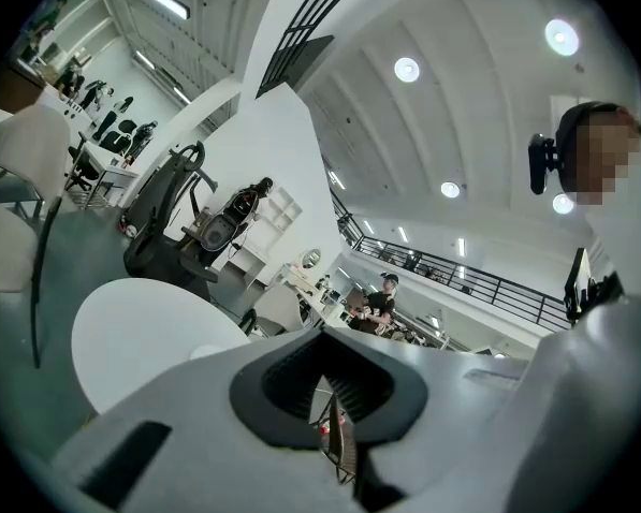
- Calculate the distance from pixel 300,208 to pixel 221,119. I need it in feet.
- 10.3 feet
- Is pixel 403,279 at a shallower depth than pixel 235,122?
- no
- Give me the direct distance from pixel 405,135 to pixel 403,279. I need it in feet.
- 14.4 feet
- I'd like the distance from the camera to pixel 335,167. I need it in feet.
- 21.3 feet
